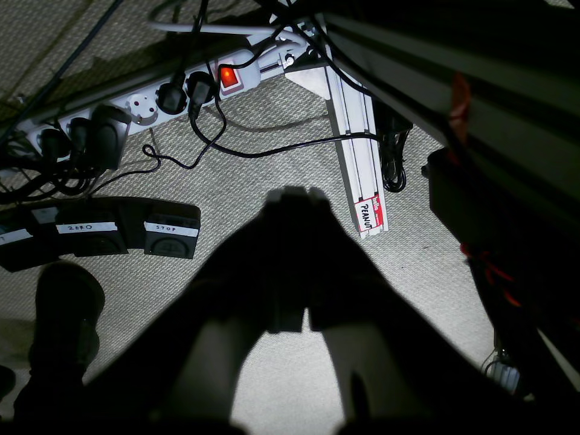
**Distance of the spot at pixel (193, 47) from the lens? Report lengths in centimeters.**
37.8 cm

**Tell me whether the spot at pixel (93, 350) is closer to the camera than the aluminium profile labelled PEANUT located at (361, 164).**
no

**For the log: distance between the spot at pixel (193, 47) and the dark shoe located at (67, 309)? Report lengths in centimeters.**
49.0 cm

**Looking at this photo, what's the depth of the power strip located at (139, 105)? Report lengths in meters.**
0.398 m

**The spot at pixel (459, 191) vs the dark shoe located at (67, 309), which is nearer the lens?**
the spot at pixel (459, 191)

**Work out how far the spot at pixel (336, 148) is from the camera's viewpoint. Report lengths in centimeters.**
53.5 cm

